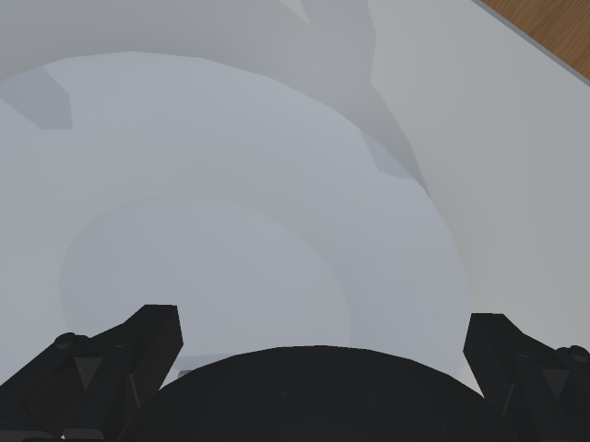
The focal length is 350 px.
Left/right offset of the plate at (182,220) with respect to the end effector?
left by 5.9 centimeters
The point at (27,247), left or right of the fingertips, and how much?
left by 12.7 centimeters
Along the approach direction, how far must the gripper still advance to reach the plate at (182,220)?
4.2 centimeters
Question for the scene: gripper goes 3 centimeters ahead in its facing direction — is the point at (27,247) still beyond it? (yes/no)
yes
